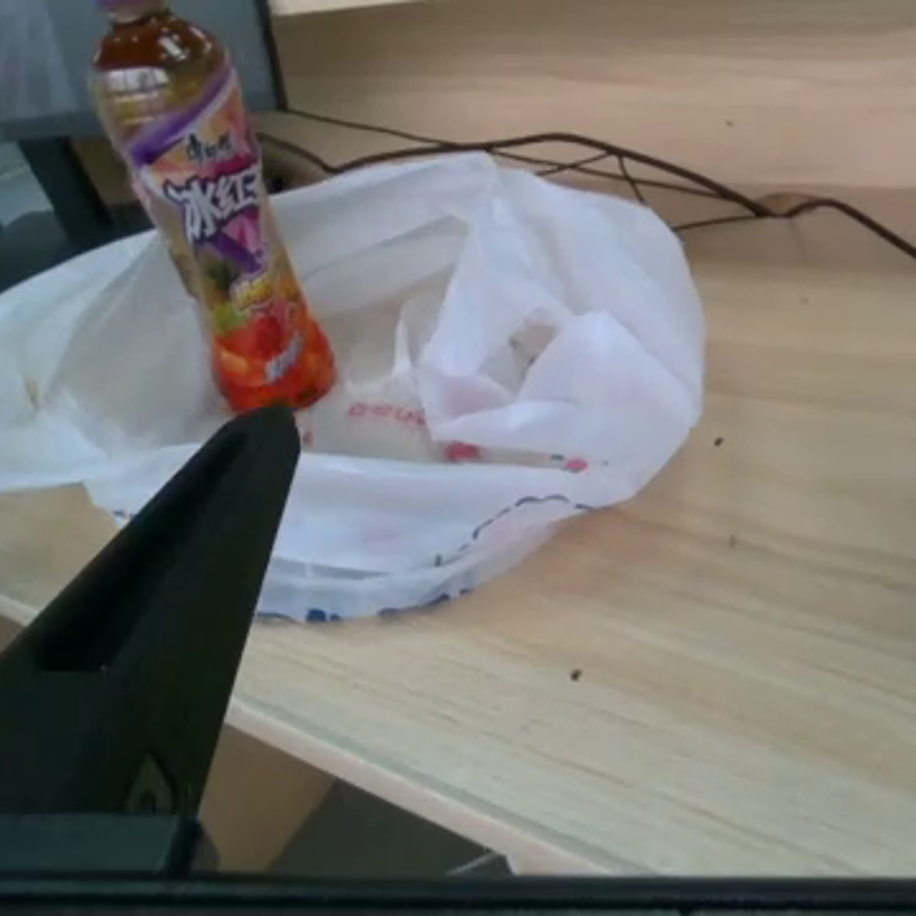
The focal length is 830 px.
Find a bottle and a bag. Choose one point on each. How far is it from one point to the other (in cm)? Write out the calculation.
Bottle: pixel (169, 103), depth: about 35.4 cm
Bag: pixel (502, 293), depth: about 39.7 cm
Offset across the image: about 15.8 cm
Depth offset = 39.7 - 35.4 = 4.3 cm
Total distance = sqrt(offset across the image^2 + depth offset^2) = sqrt(15.8^2 + 4.3^2) = 16.4 cm
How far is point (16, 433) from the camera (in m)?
0.372
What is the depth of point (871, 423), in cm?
36.5
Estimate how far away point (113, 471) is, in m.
0.328
